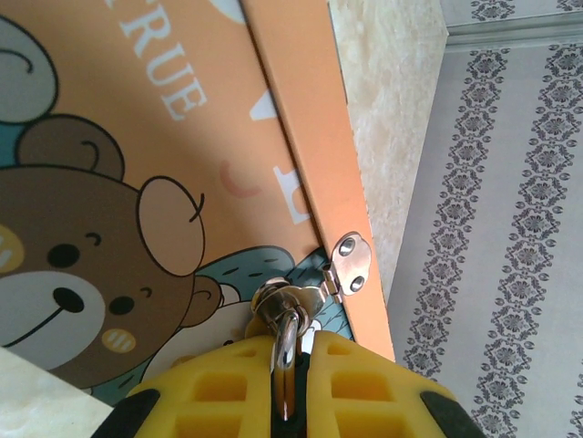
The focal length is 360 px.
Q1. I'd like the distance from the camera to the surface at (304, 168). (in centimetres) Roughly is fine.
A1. 7 cm, roughly.

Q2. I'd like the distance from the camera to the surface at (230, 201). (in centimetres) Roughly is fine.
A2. 7 cm, roughly.

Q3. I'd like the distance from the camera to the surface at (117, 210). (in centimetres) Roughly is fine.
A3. 6 cm, roughly.

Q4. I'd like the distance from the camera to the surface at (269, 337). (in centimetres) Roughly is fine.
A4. 9 cm, roughly.

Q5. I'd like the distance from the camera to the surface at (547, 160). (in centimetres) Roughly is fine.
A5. 63 cm, roughly.

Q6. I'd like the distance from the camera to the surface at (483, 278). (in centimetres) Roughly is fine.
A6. 66 cm, roughly.

